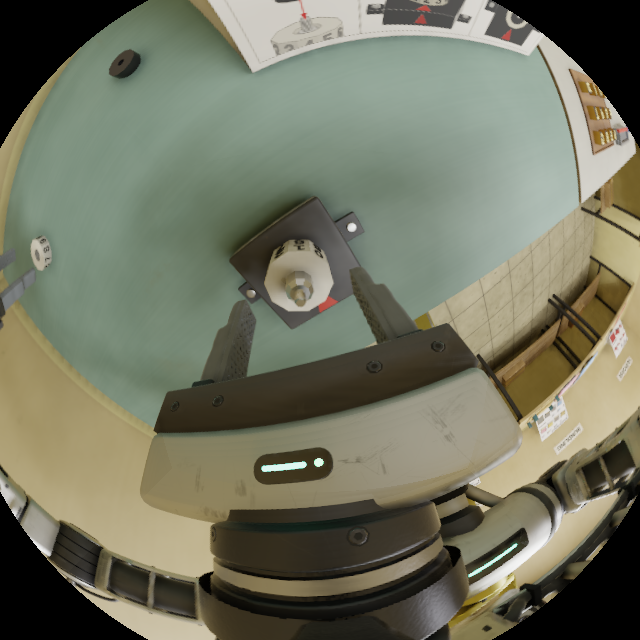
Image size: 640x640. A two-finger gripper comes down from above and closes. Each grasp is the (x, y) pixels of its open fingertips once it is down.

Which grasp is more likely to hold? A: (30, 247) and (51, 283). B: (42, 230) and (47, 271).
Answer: B

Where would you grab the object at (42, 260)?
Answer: [[38, 230], [49, 272]]

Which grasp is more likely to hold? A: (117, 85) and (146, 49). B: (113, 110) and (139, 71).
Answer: A

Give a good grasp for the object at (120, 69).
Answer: [[112, 86], [145, 46]]

